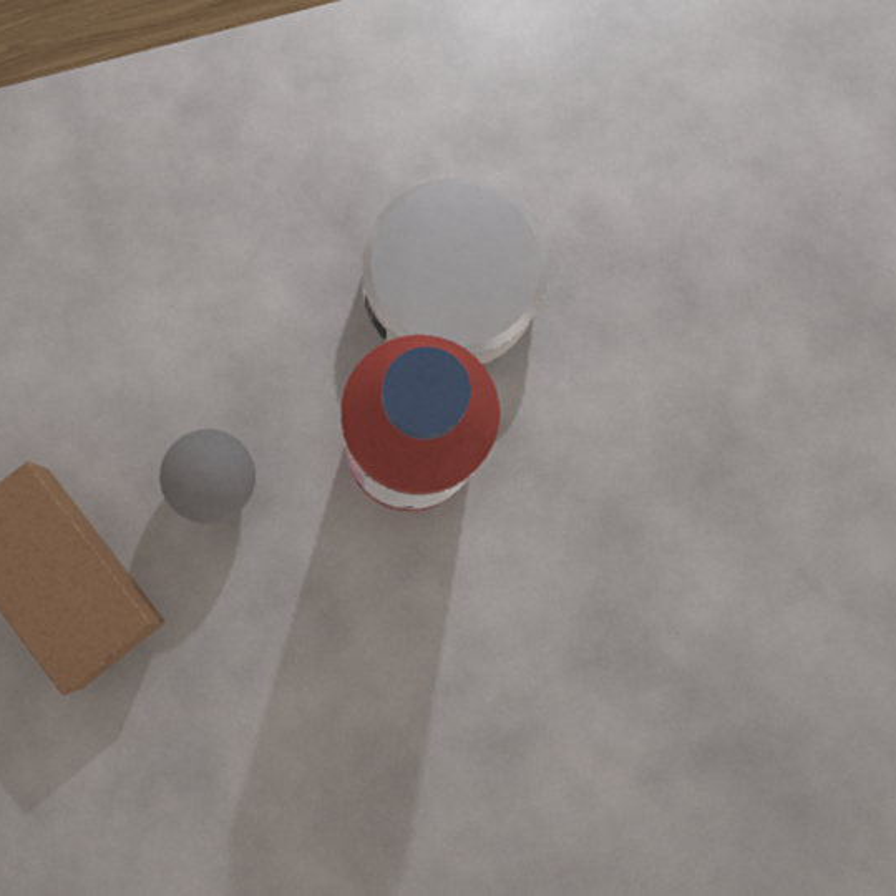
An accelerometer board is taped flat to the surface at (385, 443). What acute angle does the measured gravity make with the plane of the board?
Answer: 34 deg
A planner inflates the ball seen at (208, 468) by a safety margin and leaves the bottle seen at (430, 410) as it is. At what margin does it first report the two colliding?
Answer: 4.2 cm
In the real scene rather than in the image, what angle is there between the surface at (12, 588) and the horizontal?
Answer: 0 deg
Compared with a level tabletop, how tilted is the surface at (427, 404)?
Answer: 0 deg
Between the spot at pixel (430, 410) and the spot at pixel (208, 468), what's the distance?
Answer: 12.7 cm
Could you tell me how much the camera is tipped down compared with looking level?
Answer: 80 deg
